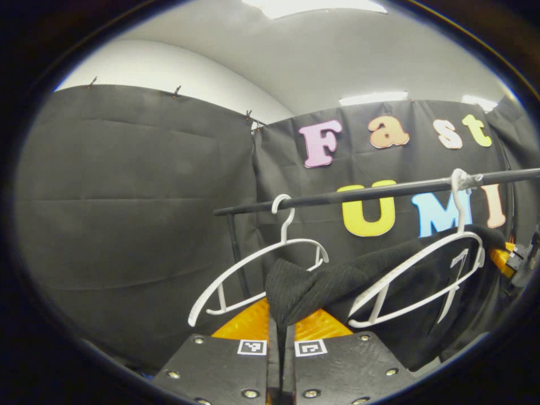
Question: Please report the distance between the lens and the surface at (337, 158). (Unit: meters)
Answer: 1.009 meters.

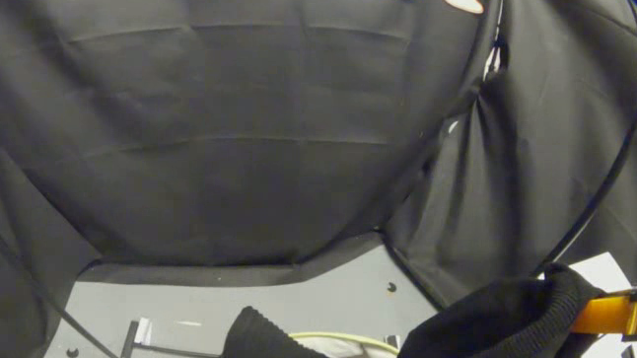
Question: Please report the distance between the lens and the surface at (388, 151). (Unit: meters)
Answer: 0.988 meters.

